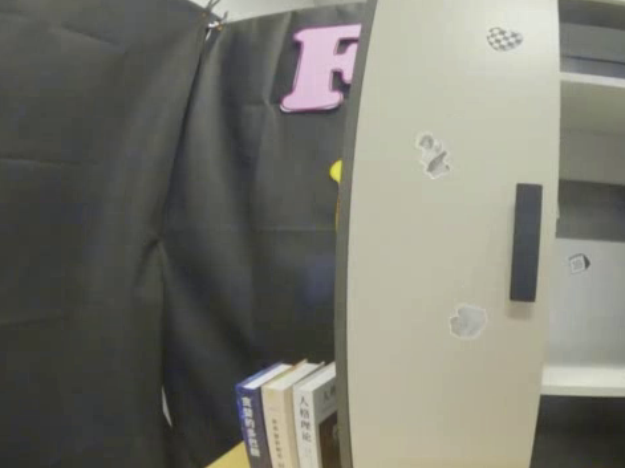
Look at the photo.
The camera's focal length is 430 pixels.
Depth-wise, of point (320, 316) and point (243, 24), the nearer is point (320, 316).
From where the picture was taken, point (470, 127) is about 48.0 centimetres away.
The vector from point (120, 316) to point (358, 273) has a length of 79.4 centimetres.
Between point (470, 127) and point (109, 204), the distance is 92.6 centimetres.
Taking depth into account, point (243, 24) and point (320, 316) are 107.5 centimetres apart.
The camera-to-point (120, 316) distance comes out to 104.3 centimetres.
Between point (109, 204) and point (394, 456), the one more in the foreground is point (394, 456).
